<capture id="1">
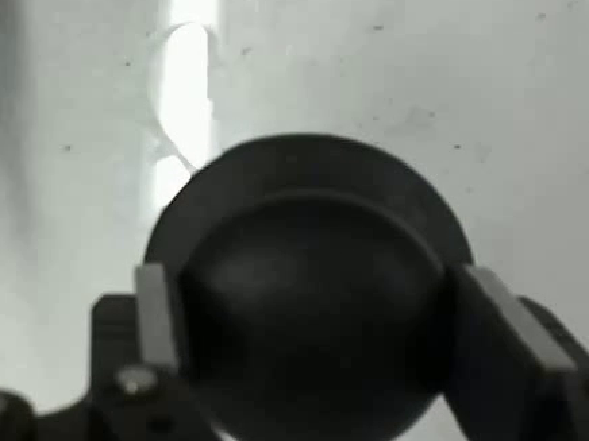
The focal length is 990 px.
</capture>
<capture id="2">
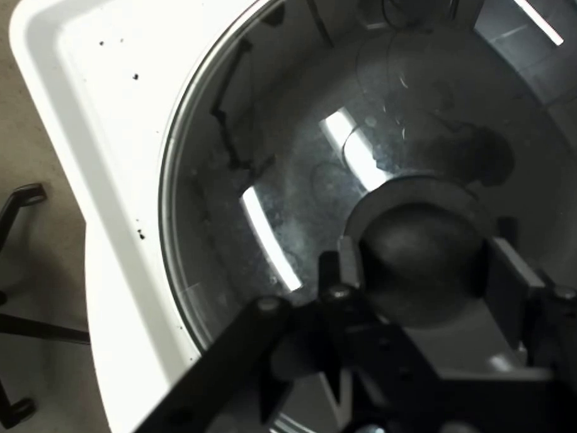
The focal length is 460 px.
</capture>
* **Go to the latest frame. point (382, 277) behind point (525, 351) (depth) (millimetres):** 27
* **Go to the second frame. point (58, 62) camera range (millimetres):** 358
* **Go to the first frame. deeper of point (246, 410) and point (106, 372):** point (246, 410)
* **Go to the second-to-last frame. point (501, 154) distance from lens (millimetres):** 351
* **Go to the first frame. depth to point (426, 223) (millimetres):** 182
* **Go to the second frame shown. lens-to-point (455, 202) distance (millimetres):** 165
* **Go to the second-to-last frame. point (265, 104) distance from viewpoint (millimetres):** 345
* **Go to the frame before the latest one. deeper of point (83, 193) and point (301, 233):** point (83, 193)
